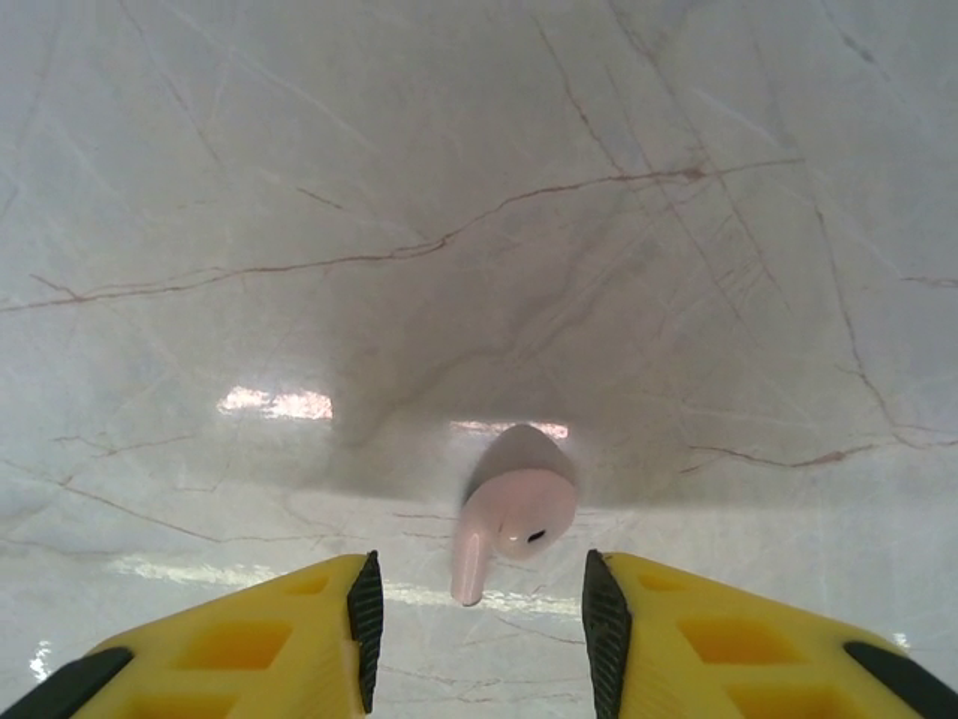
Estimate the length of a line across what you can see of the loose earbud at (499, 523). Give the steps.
Actual size ≈ 1.5 cm
Edge pixels: (474, 491), (526, 557)
Size in pixels = sqrt((526 - 474)^2 + (557 - 491)^2) = 84 px
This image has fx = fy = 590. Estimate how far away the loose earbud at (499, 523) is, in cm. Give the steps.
Depth = focal length * actual size / size in pixels = 590 * 1.5 / 84 = 10.5 cm
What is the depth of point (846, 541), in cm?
10.4
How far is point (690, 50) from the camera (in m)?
0.07
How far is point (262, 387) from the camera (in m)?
0.10
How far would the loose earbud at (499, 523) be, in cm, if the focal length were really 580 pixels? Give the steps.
Depth = focal length * actual size / size in pixels = 580 * 1.5 / 84 = 10.4 cm
